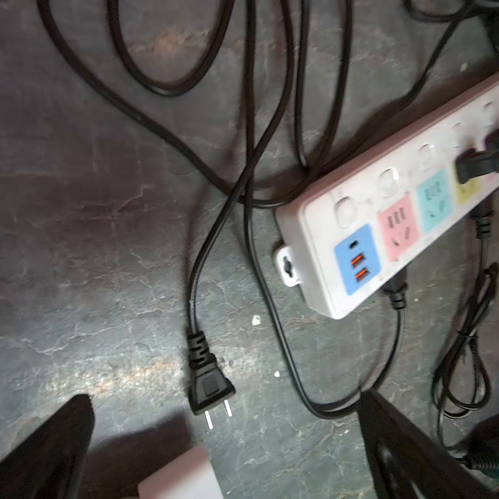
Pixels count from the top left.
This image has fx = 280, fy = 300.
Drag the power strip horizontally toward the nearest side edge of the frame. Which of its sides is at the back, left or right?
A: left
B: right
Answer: A
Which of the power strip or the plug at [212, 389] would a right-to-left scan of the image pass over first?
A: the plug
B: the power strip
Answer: B
